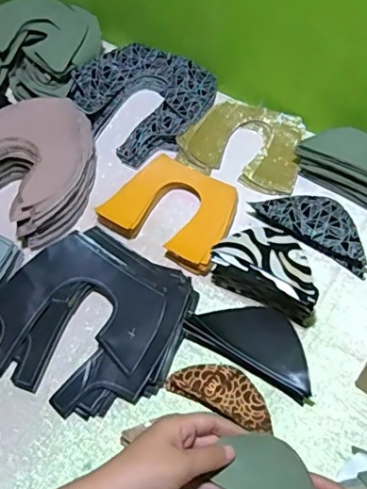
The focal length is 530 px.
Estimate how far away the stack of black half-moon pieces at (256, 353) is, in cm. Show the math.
Endpoints: (185, 320), (311, 393)
Actual size ≈ 16.0 cm
Size in the image = √((311 - 185)² + (393 - 320)²) = 146 px
Distance = focal length · actual size / size in the image = 530 · 16.0 / 146 = 58.1 cm
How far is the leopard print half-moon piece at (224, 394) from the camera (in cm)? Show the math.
Endpoints: (167, 377), (272, 430)
Actual size ≈ 12.3 cm
Size in the image = √((272 - 167)² + (430 - 377)²) = 118 px
Distance = focal length · actual size / size in the image = 530 · 12.3 / 118 = 55.2 cm
